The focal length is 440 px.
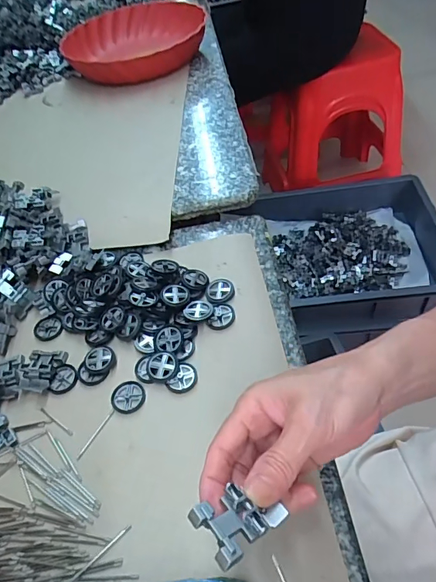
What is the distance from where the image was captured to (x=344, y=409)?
24.5cm

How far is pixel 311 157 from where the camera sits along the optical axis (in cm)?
145.5

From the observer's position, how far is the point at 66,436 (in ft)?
1.15

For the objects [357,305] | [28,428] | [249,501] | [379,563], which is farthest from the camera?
[357,305]

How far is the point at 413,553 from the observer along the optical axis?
1.271 ft

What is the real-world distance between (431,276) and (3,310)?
1.03m

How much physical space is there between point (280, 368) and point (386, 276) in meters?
0.85

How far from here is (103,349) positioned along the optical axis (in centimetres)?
38.9

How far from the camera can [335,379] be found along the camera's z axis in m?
0.25

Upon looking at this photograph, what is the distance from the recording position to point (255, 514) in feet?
0.74

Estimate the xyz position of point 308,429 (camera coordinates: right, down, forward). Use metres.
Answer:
(0.049, 0.076, 0.238)

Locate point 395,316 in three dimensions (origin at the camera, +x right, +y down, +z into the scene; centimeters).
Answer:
(42.6, 6.2, 104.4)

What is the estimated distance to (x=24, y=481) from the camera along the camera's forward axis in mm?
329

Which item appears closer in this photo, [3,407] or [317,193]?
[3,407]

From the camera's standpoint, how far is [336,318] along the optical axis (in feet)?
3.35

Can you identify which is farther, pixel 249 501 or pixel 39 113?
pixel 39 113

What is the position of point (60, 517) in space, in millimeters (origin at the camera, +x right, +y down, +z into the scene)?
(-111, 160, 309)

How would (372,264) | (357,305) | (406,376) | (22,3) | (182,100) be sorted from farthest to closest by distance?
(372,264)
(357,305)
(22,3)
(182,100)
(406,376)

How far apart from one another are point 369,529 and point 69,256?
39.7cm

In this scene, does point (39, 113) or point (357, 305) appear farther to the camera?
point (357, 305)

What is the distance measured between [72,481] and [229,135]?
0.43 metres

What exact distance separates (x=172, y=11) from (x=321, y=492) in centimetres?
78.8

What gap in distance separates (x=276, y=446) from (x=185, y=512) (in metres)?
0.10
